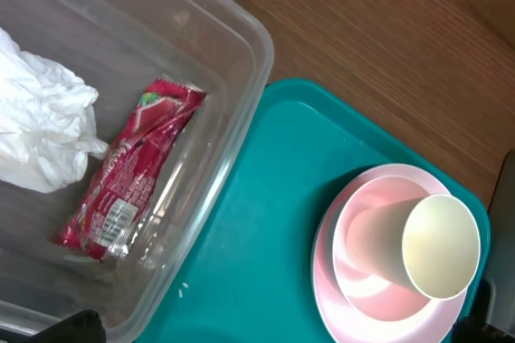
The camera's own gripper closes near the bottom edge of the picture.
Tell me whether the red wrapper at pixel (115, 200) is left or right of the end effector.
Left.
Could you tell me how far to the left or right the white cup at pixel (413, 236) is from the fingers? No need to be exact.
Right 4 inches.
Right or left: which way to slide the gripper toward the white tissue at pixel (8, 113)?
Left.
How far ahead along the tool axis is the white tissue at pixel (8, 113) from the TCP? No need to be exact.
5 inches.
